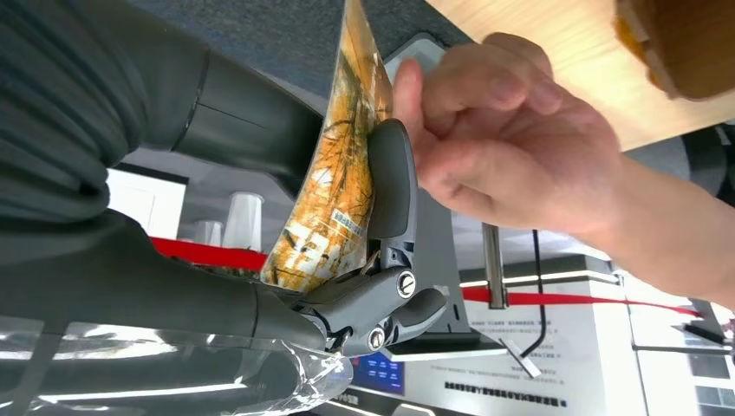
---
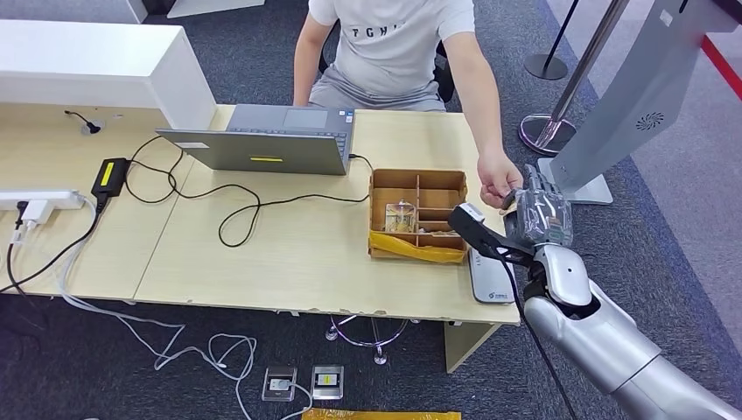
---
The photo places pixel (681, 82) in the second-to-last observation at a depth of 18 cm.
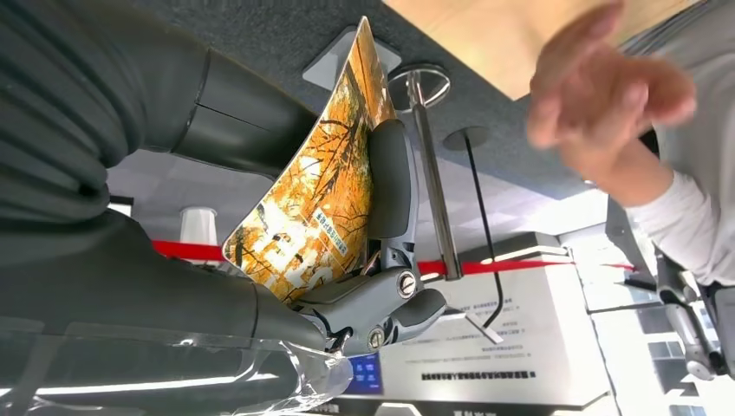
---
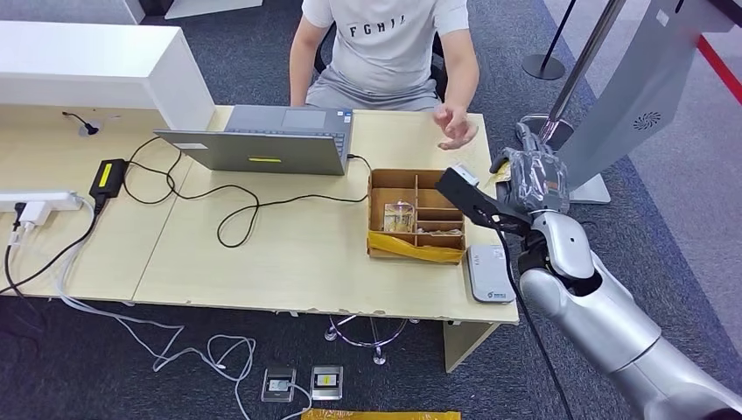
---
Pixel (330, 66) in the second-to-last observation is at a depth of 188 cm.
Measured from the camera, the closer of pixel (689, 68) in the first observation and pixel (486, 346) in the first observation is pixel (689, 68) in the first observation.
